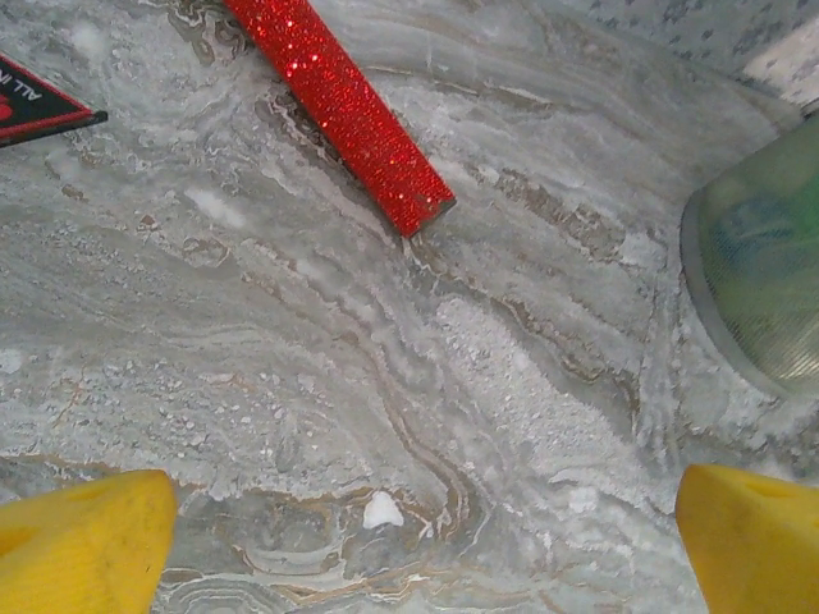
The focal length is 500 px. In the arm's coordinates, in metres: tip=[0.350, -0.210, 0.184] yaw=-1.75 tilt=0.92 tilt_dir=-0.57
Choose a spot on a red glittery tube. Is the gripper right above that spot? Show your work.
Red glittery tube: at (288, 31)
Going straight down, the gripper lands at: (262, 502)
Error right in the picture ~ -0.021 m (as if seen from straight overhead; perspective puts the point's pixel right of the landing spot)
Error up in the picture ~ 0.242 m
Picture right, in the arm's axes = (cos(yaw), sin(yaw)) = (cos(-1.75), sin(-1.75)) = (-0.178, -0.984)
Picture up, in the arm's axes = (-sin(yaw), cos(yaw)) = (0.984, -0.178)
Move = error right * picture right + error up * picture up = -0.021 * (-0.178, -0.984) + 0.242 * (0.984, -0.178) = (0.242, -0.022) m
New position = tip + move = (0.350, -0.210) + (0.242, -0.022) = (0.592, -0.232) m
Length of the move = sqrt(0.242**2 + (-0.022)**2) = 0.243 m
Lined up (within 0.02 m)? 0.243 >= 0.02, so no
